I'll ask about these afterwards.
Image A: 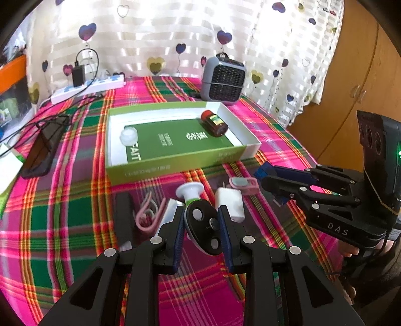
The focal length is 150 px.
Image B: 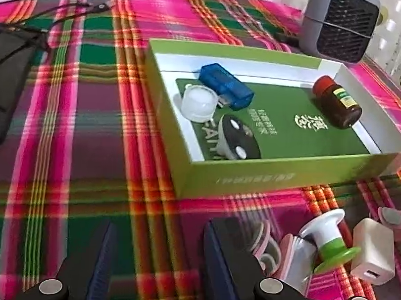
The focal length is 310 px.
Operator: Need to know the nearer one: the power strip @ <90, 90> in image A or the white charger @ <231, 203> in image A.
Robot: The white charger
